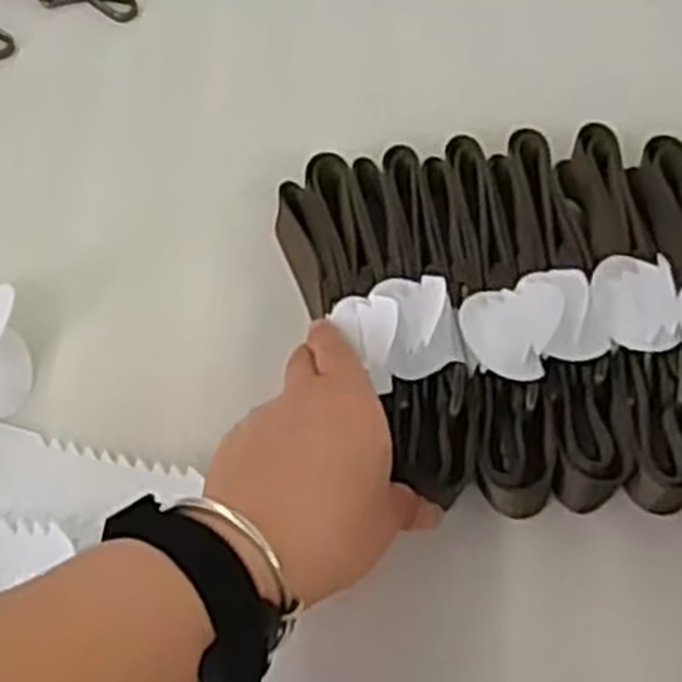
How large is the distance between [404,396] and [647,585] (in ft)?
0.44

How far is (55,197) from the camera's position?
563 mm

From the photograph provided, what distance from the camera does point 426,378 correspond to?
0.47m

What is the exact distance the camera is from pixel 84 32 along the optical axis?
61.7 cm

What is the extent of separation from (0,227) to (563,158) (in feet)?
1.04

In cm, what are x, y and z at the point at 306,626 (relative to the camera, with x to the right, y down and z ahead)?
(-1.7, 12.5, 45.5)

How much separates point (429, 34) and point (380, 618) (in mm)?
359

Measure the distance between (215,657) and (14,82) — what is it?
41.9cm

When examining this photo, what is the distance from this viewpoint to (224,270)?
542 millimetres

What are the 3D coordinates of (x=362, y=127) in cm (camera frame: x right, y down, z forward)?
(1.2, -12.9, 58.8)

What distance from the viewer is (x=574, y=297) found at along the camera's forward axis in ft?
1.52

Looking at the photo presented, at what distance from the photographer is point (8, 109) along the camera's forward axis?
0.59m

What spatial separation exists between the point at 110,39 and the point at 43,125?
0.08 metres

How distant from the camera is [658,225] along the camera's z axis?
0.53 metres

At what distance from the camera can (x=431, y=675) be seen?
17.84 inches

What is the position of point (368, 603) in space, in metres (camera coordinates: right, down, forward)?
(0.010, 0.116, 0.462)

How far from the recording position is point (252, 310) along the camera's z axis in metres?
0.53
